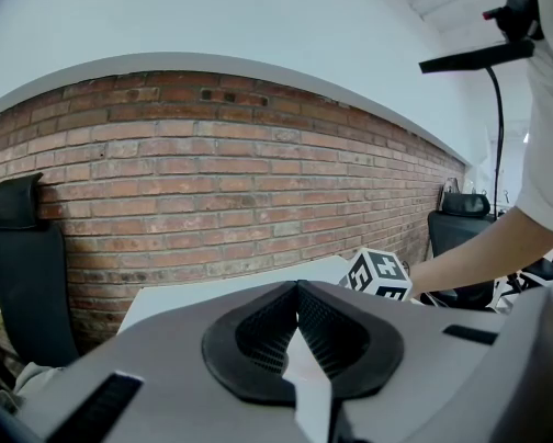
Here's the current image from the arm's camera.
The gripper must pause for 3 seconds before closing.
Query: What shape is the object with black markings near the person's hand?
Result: A cube
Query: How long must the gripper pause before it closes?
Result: It must pause for 3 seconds.
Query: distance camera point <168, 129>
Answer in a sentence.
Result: Relative to the camera, point <168, 129> sits at a depth of 42.9 centimetres.
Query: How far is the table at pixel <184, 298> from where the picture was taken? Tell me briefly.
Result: The depth at the table at pixel <184, 298> is 48.0 centimetres.
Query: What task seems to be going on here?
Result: Someone seems to be holding or placing a marked cube on the table near the gripper.
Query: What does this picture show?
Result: A wide-angle view past a gripper shows a white table against a brick wall, with a person's arm reaching toward a black-and-white marked cube and dark chairs on both sides.
